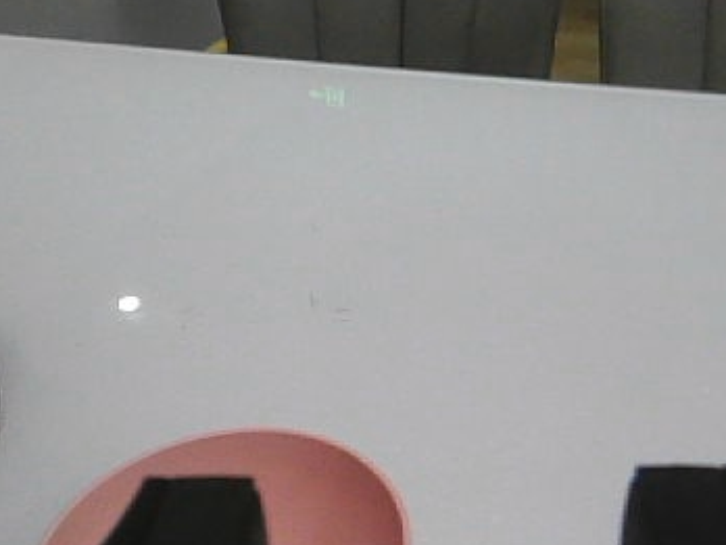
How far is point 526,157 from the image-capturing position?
776 millimetres

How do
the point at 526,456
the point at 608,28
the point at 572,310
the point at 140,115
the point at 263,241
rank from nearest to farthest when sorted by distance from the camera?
the point at 526,456 < the point at 572,310 < the point at 263,241 < the point at 140,115 < the point at 608,28

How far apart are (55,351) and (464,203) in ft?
0.954

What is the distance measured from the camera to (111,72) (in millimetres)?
988

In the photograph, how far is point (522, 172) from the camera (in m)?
0.755

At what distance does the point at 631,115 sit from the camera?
83.1cm

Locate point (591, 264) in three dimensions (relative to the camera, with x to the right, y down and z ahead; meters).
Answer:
(0.143, -0.005, 0.636)

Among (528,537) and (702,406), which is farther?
(702,406)

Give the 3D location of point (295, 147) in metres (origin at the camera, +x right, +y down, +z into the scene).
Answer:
(-0.053, -0.099, 0.815)

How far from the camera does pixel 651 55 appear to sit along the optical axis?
1220 mm

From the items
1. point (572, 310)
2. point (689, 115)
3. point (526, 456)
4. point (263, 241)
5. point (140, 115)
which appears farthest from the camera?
point (140, 115)

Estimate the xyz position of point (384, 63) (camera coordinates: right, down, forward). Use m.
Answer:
(0.032, -0.300, 1.474)

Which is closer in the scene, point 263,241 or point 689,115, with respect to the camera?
point 263,241

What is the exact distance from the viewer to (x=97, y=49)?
104.5 cm

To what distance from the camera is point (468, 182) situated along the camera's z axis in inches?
29.41

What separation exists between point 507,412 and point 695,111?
424 millimetres

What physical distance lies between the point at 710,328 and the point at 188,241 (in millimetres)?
339

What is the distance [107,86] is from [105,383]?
462mm

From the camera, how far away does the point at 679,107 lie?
33.19 inches

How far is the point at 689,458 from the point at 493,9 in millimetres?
948

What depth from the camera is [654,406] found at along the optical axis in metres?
0.515

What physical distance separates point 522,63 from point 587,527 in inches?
36.99

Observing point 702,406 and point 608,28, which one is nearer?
point 702,406
